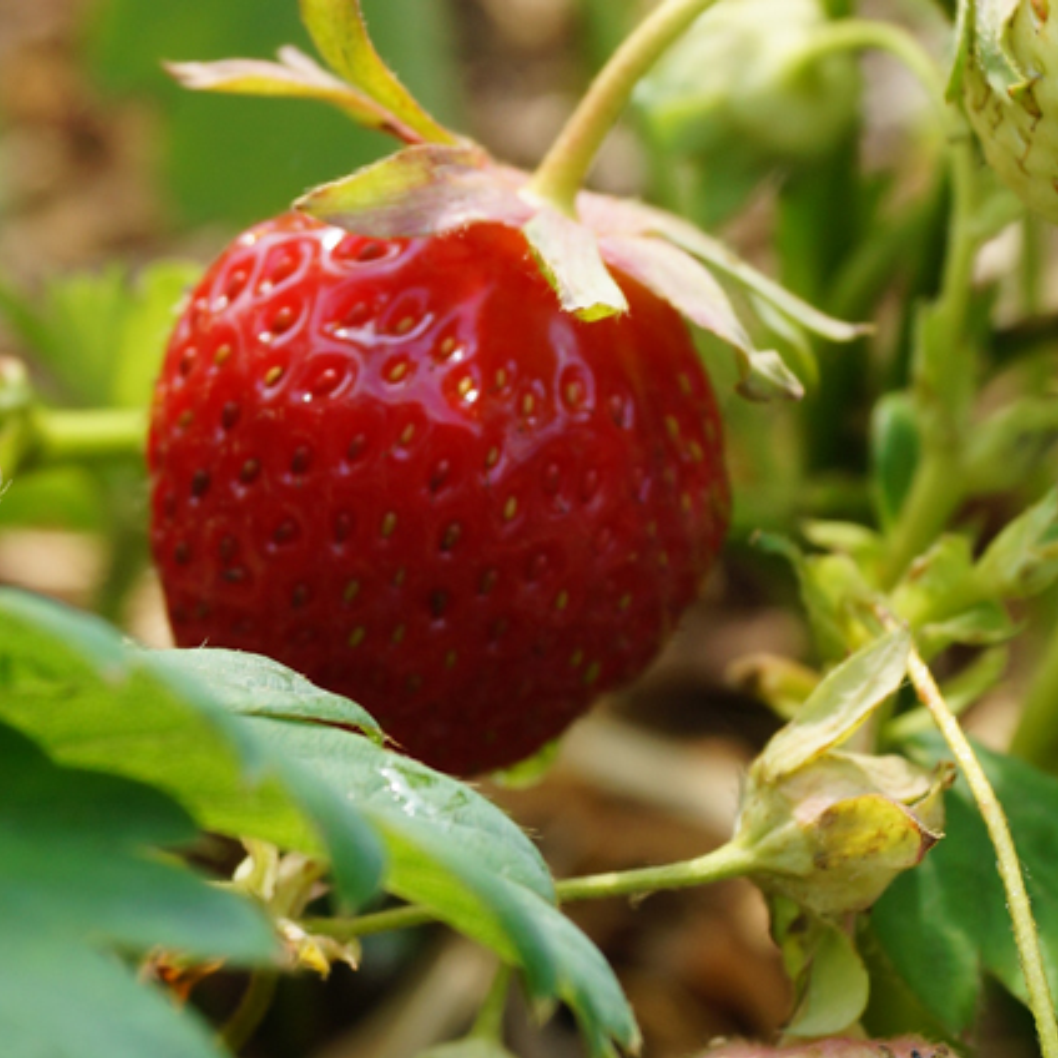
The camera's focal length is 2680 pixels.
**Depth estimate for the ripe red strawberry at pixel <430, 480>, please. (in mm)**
155 millimetres

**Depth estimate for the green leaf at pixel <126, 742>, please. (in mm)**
115 millimetres

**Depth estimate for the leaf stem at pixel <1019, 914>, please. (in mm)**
141 millimetres

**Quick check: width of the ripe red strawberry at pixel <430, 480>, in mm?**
28 millimetres

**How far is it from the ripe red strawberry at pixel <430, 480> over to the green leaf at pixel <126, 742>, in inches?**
1.8 inches

